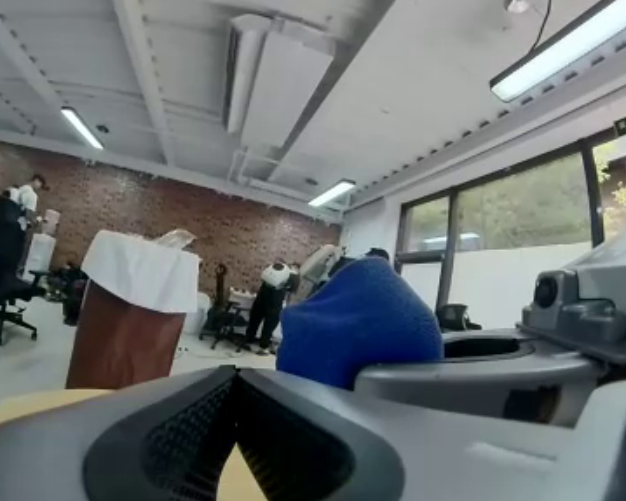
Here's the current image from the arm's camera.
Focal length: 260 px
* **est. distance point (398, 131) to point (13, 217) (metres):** 3.66
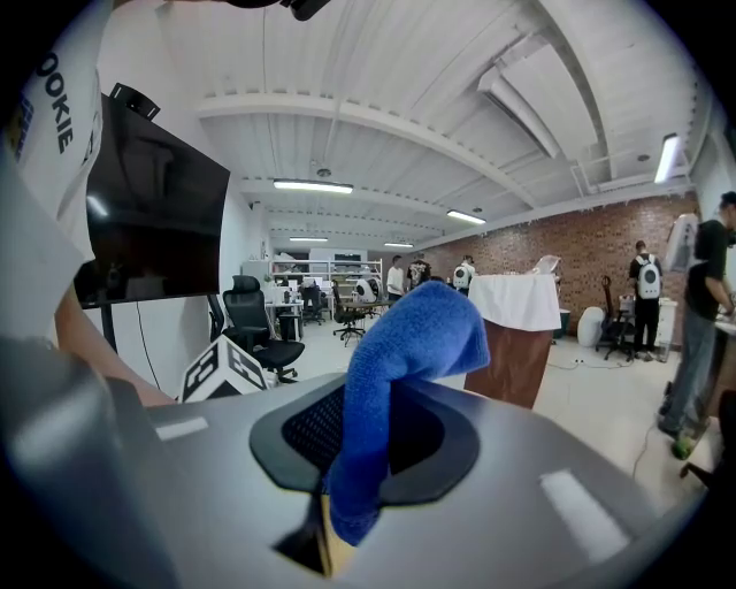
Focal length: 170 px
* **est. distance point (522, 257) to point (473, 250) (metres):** 1.41
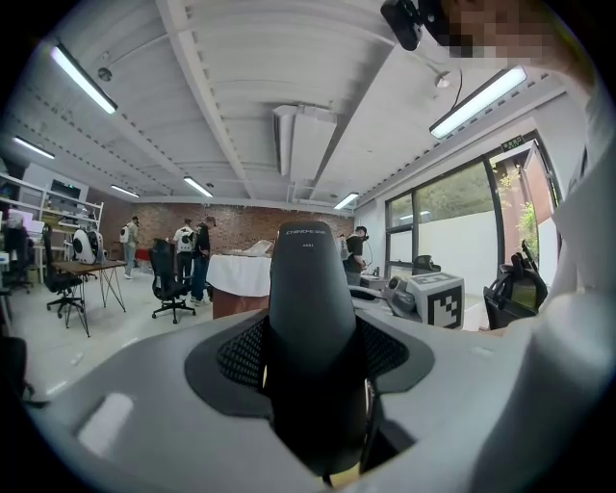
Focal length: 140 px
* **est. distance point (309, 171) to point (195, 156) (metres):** 2.32
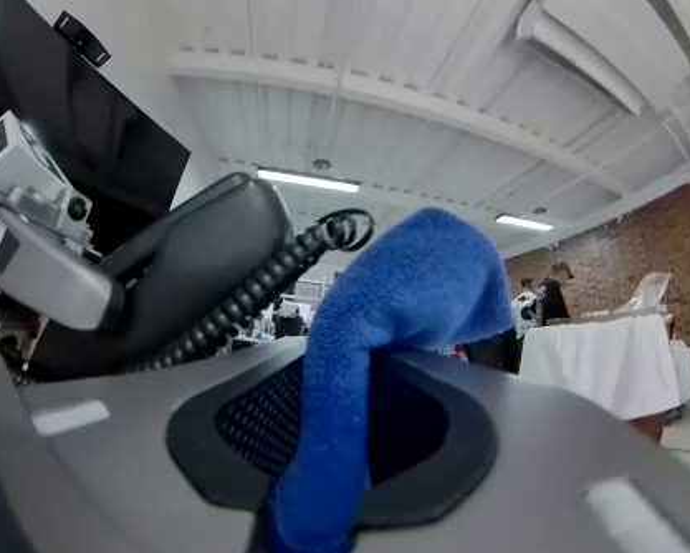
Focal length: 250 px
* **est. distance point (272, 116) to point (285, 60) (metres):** 0.70
